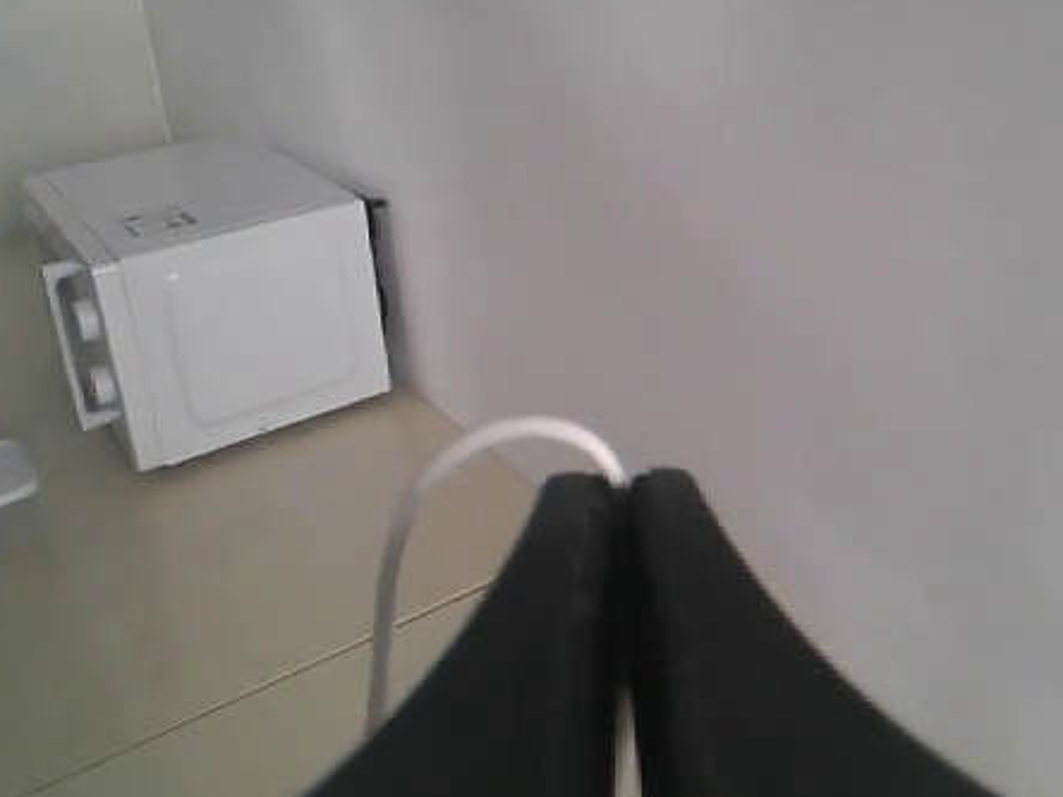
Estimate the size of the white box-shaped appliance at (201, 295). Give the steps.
Physical size ≈ 35.1 cm
Opposite edges: (58, 330), (375, 254)
Size in pixels = sqrt((375 - 58)^2 + (330 - 254)^2) = 326 px
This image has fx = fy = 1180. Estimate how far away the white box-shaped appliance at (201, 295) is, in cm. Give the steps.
Distance = focal length * physical size / size in pixels = 1180 * 35.1 / 326 = 127.0 cm
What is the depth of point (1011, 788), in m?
0.706
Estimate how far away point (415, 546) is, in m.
1.137
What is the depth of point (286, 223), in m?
1.284
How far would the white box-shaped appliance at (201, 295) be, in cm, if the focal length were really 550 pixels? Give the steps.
Distance = focal length * physical size / size in pixels = 550 * 35.1 / 326 = 59.2 cm
